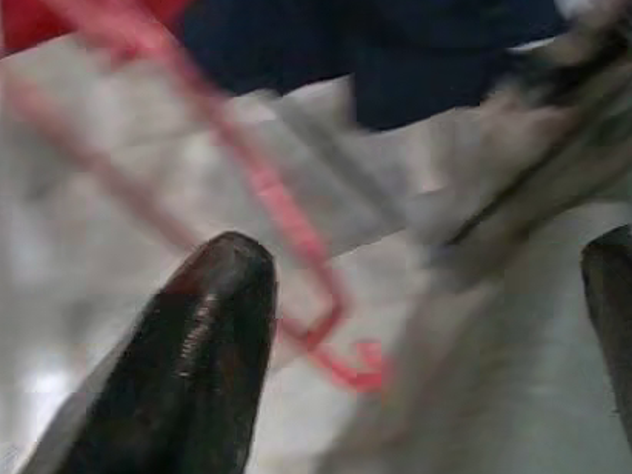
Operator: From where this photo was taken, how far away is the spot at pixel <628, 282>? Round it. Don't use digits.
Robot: Eight centimetres.
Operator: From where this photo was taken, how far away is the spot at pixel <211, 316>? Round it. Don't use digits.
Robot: Seven centimetres.
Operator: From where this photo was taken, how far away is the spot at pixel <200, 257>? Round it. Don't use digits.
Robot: Nine centimetres.
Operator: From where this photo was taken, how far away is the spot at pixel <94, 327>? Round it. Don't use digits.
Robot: Ninety centimetres.
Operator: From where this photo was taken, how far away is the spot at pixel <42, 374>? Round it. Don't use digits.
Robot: Eighty-five centimetres.
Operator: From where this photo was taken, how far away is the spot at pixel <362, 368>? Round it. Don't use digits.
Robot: One hundred five centimetres.
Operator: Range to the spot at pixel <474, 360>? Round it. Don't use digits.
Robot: Seventy-eight centimetres.
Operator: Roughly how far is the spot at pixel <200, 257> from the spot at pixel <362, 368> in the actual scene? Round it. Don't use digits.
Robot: One hundred centimetres.
